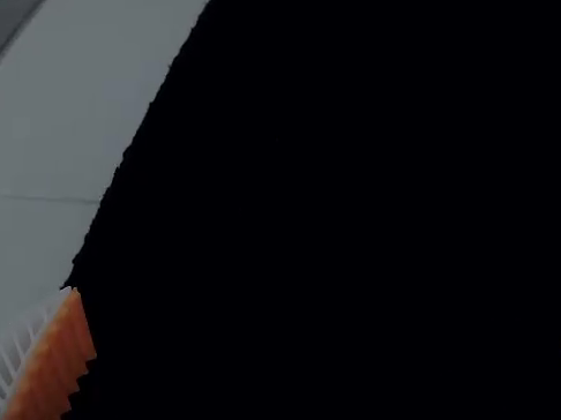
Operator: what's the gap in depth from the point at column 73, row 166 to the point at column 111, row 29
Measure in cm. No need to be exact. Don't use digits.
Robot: ten centimetres
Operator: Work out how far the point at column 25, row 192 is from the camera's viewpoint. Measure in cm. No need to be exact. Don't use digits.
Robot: thirty-nine centimetres
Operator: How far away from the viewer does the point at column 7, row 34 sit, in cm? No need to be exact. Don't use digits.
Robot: two hundred fourteen centimetres
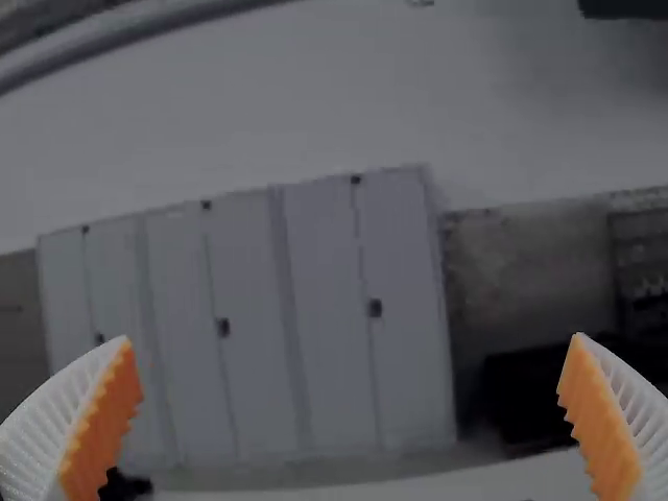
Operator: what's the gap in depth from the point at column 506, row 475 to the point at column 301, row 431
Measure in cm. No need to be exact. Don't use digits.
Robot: two hundred fifty-six centimetres
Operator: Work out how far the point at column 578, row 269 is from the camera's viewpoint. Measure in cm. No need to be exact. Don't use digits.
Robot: three hundred ninety-two centimetres
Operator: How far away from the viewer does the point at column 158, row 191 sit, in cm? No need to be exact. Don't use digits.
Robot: four hundred nineteen centimetres
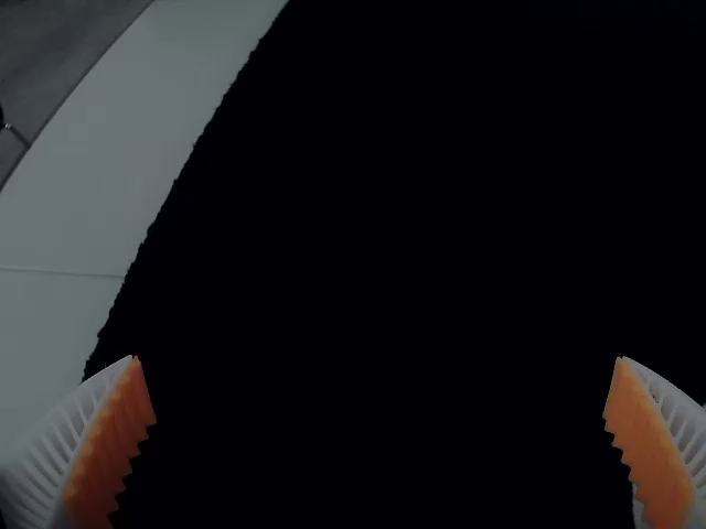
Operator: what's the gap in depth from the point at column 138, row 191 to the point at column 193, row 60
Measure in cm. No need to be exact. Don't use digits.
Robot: eleven centimetres
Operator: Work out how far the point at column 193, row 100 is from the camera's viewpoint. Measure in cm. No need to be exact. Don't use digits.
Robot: forty-five centimetres
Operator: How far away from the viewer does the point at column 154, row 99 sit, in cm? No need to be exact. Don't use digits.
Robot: forty-six centimetres
